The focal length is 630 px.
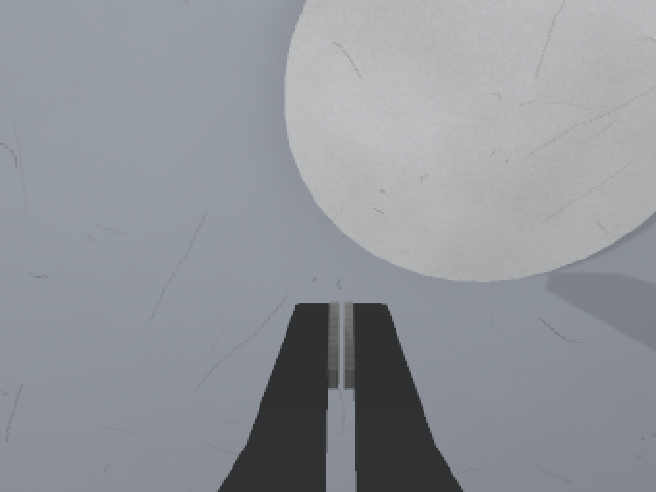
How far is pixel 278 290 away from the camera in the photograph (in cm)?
16.4

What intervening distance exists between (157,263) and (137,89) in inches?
1.81

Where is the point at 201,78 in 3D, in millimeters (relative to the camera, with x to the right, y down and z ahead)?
(-26, -35, 131)

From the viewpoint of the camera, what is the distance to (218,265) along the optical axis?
160 millimetres

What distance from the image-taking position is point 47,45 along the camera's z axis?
0.419 feet

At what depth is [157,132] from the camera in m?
0.14

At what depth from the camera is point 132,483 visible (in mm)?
213

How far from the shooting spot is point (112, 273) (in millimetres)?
161

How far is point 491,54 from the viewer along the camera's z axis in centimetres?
12.3

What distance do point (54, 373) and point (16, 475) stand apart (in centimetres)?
5.3

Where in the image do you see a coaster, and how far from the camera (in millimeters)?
[512, 64], 124 millimeters

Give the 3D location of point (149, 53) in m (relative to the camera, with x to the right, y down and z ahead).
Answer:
(-0.036, -0.039, 0.128)

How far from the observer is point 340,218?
0.15 metres
